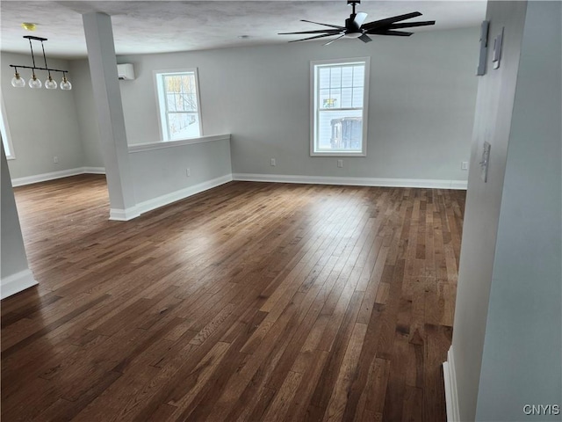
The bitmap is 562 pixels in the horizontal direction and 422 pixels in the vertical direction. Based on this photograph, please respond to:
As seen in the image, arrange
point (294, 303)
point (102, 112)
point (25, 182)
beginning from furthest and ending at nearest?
point (25, 182) → point (102, 112) → point (294, 303)

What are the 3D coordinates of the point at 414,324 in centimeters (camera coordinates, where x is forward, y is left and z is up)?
(218, -81, -69)

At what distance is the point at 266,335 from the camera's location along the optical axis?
2.11 m

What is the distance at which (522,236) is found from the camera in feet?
2.68

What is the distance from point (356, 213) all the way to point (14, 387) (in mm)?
3864

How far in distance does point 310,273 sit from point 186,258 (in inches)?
46.1

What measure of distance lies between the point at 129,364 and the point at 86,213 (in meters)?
3.86

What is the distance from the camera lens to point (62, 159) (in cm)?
815

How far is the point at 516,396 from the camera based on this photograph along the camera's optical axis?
36.7 inches

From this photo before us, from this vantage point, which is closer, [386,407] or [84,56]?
[386,407]

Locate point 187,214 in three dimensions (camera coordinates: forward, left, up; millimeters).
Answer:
(4895, 1268, -42)

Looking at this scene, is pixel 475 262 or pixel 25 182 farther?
pixel 25 182

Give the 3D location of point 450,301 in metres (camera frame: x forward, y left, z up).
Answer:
(2.45, -1.15, -0.61)

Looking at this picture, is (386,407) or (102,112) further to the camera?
(102,112)

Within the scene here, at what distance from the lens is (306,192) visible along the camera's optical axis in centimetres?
614

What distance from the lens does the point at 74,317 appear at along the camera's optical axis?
2.35m

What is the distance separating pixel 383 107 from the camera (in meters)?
6.14

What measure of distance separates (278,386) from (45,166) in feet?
26.6

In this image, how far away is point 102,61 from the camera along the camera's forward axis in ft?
14.0

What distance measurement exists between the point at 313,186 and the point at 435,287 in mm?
4071

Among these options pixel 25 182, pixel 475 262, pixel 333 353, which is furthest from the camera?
pixel 25 182

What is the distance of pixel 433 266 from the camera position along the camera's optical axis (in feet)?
9.91

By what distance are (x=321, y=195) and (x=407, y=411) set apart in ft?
14.7
